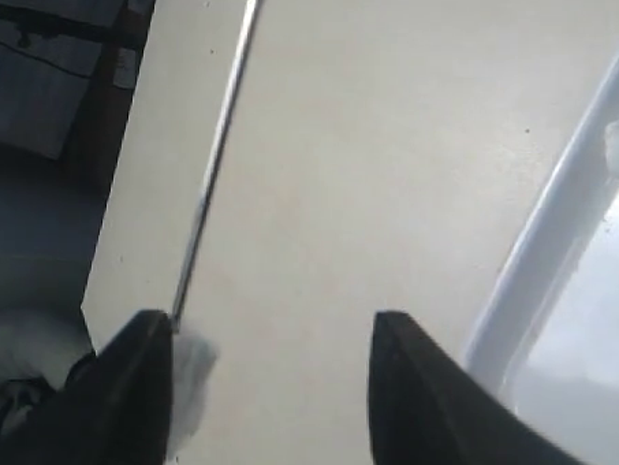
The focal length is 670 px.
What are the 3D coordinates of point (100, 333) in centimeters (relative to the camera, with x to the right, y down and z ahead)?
(-22.3, 10.7, 72.2)

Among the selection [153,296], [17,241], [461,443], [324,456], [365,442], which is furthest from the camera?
[17,241]

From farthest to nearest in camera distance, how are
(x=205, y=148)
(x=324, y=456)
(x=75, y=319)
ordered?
1. (x=75, y=319)
2. (x=205, y=148)
3. (x=324, y=456)

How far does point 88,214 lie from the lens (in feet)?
5.237

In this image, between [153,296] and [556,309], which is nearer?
[556,309]

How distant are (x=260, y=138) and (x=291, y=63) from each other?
5.6 cm

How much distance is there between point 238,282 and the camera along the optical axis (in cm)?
44.8

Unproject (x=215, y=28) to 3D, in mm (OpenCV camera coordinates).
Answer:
(-79, -171, 550)

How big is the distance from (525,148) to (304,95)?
17.9 cm

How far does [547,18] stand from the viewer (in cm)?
24.8

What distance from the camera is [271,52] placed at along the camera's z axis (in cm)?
44.7

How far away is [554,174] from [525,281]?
0.123ft

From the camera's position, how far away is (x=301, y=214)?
386mm

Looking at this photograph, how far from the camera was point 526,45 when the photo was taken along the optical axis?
0.255 meters

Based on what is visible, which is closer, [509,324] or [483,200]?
[509,324]

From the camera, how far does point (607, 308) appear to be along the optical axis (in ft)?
0.701

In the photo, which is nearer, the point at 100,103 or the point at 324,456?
the point at 324,456

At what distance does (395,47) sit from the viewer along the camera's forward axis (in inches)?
12.83

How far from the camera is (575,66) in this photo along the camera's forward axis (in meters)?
0.234

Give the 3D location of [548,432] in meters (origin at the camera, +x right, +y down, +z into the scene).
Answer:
(0.076, 0.063, 0.227)

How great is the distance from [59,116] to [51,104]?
0.120 feet

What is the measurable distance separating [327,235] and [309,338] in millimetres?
55

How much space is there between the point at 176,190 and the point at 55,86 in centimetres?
121.7
